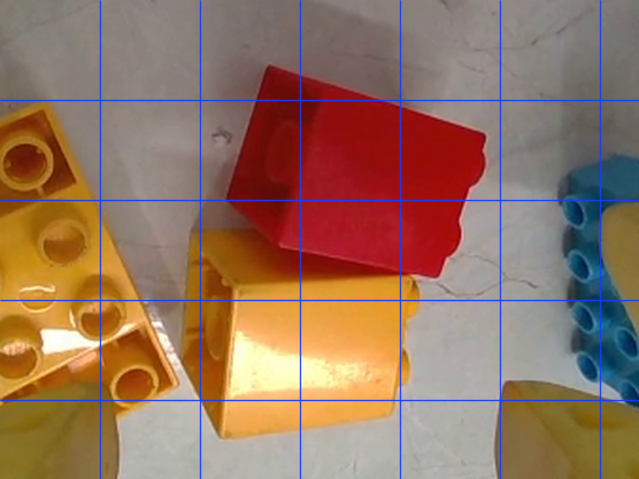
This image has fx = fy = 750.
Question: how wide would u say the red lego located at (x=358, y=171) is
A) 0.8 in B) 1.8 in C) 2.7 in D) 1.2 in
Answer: D

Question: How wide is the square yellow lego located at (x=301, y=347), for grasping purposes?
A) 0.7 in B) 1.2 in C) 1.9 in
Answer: C

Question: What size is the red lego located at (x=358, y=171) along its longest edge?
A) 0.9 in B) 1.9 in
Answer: B

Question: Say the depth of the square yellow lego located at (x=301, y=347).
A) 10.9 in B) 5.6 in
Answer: B

